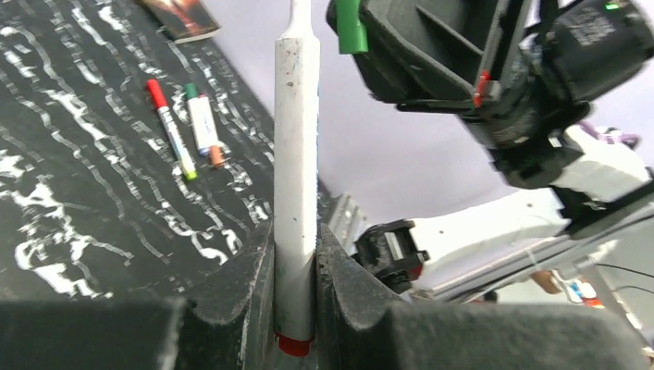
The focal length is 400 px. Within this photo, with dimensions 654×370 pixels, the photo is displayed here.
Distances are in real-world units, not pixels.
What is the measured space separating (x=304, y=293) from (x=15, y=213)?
278 millimetres

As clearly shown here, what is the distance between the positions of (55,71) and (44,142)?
95 mm

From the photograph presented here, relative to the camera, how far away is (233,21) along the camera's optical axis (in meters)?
0.750

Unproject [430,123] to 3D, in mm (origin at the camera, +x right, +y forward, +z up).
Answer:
(189, 748, 113)

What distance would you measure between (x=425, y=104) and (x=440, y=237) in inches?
12.63

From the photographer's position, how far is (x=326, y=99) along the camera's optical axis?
76.6 cm

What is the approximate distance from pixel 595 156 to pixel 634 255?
550 mm

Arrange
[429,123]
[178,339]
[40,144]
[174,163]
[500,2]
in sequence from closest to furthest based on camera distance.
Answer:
[178,339] < [500,2] < [40,144] < [174,163] < [429,123]

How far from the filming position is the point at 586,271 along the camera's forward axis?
2.519ft

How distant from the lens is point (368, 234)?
52.5 cm

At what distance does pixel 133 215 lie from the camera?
0.367 meters

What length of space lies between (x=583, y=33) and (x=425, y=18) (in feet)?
0.452

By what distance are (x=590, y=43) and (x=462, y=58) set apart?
0.367 feet

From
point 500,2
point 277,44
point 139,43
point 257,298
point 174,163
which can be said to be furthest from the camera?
point 139,43

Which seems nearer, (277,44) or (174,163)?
(277,44)

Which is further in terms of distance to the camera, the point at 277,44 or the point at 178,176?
the point at 178,176

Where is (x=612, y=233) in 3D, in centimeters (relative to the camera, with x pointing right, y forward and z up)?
(50.5, 73.5, -8.6)

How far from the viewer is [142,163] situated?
413 millimetres

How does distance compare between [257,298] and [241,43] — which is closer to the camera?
[257,298]

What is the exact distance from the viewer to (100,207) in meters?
0.341

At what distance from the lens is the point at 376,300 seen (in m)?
0.079

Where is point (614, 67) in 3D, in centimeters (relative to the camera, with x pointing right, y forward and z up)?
(18.4, 26.5, 7.6)

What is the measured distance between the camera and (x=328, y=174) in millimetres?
823
